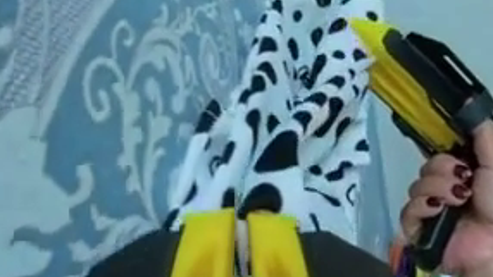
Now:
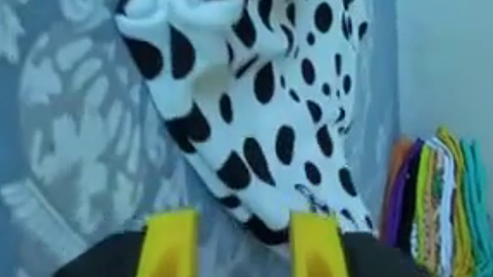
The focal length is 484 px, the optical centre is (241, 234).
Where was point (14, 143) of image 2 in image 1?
out of view
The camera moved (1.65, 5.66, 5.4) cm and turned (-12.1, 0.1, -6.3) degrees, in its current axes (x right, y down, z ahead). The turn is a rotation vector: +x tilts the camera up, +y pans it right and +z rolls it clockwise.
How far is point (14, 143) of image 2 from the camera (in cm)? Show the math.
Same point in image 1: out of view, so can't triangulate
Depth by eye ≈ 13.4 cm
